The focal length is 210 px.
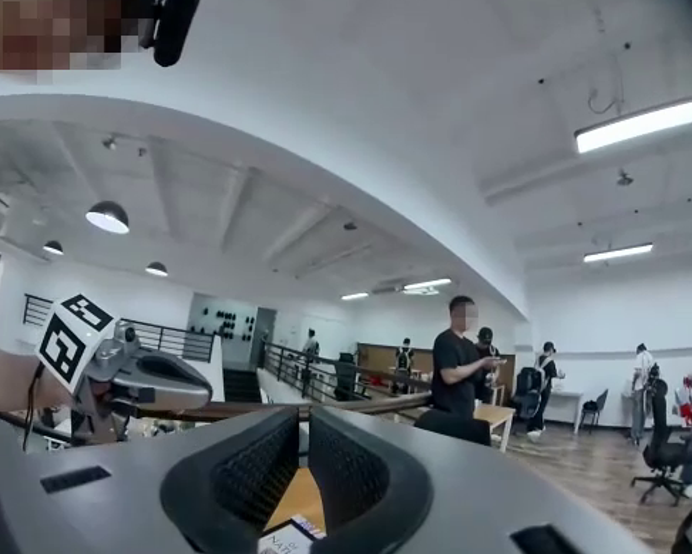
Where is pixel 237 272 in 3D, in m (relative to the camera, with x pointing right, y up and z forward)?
(-3.290, 0.175, 6.045)

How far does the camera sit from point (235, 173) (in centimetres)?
300.2

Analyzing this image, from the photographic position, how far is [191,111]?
70.0cm

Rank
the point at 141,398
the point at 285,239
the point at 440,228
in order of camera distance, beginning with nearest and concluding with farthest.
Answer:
the point at 141,398, the point at 440,228, the point at 285,239

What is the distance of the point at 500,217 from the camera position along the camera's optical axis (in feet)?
10.769

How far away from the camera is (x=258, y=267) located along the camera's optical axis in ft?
21.111

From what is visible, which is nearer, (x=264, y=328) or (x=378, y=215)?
(x=378, y=215)

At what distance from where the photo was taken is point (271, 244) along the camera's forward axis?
5232mm

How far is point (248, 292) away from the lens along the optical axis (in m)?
6.156

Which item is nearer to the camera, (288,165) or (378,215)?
(288,165)

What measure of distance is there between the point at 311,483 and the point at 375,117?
2.248 meters

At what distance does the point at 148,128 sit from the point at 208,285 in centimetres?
573.4

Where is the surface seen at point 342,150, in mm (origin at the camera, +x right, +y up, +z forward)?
(-3, 755, 1214)

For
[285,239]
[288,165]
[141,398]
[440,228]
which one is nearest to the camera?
[141,398]

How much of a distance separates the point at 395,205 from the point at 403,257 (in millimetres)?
3759

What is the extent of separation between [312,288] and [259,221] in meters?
3.403

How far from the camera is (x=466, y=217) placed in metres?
2.234

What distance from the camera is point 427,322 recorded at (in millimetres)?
5867

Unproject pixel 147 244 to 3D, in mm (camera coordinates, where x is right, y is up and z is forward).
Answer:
(-5394, 1057, 4480)

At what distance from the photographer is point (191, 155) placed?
2.559 meters

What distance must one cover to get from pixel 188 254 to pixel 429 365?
7573mm

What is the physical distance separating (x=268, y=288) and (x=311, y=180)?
5.883 m
